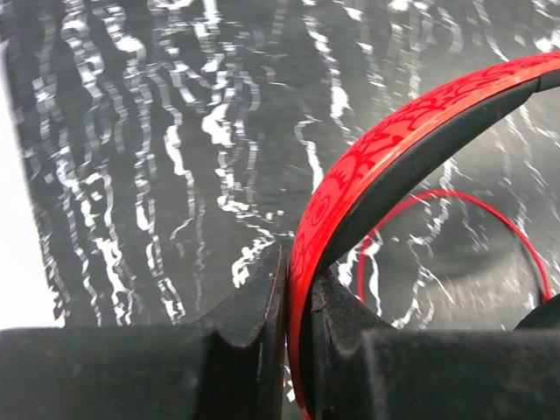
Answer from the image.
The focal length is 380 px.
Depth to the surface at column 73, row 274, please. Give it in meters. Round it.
Approx. 0.45 m
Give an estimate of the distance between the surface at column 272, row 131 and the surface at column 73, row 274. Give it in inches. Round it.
Approx. 11 in
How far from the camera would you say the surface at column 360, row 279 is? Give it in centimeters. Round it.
Approx. 35 cm
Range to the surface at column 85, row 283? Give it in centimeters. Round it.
Approx. 45 cm
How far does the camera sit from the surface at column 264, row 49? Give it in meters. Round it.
Approx. 0.37 m
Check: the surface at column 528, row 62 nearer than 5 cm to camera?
No
